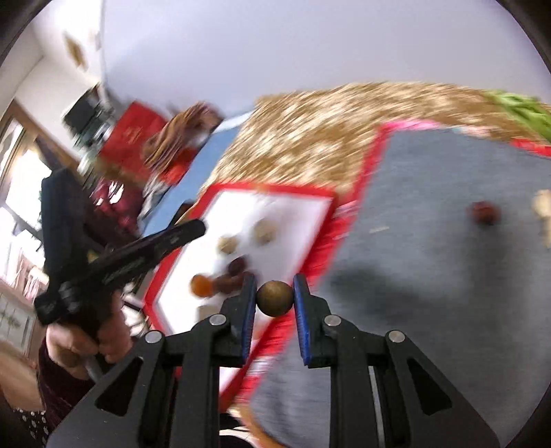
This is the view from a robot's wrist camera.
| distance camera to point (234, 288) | 0.227 metres. |
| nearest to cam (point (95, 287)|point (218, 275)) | Point (95, 287). |
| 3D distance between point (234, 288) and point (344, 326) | 0.173 metres. |
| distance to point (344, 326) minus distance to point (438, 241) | -0.056 metres. |
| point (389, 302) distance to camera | 0.132 metres. |
